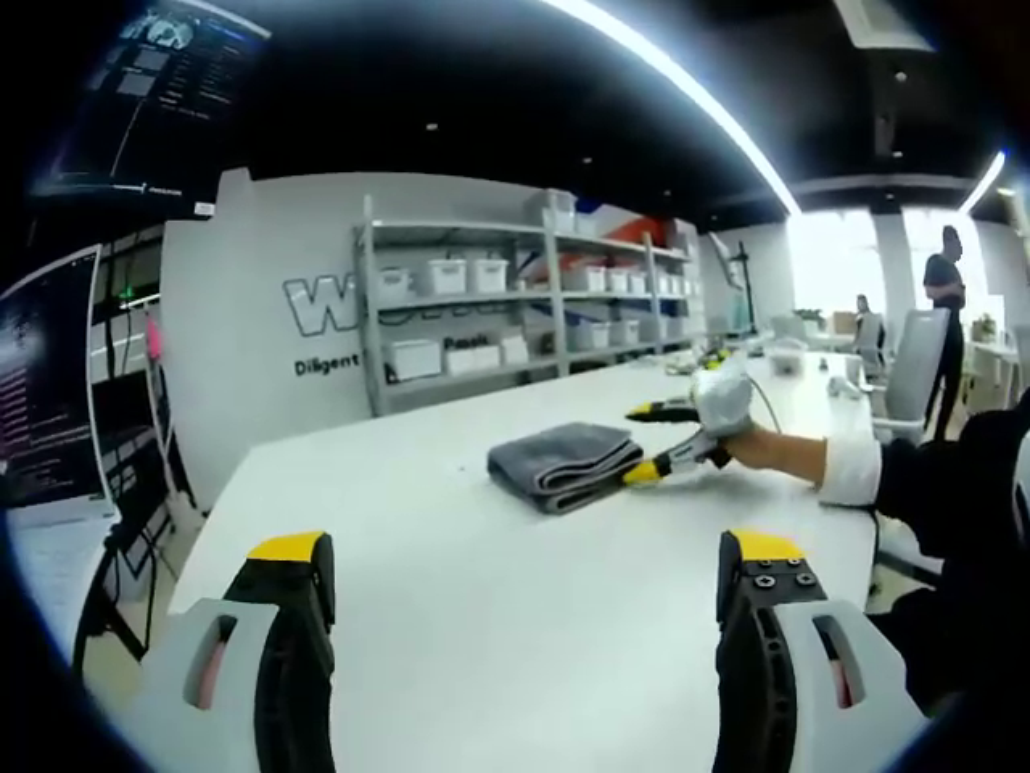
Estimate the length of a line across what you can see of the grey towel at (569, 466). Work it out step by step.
Physical size ~ 19.9 cm
Opposite edges: (505, 487), (635, 445)
Apparent size = sqrt((635 - 505)**2 + (487 - 445)**2) = 137 px
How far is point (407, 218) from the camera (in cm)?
266.2
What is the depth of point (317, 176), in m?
2.113
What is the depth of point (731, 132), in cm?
188.8
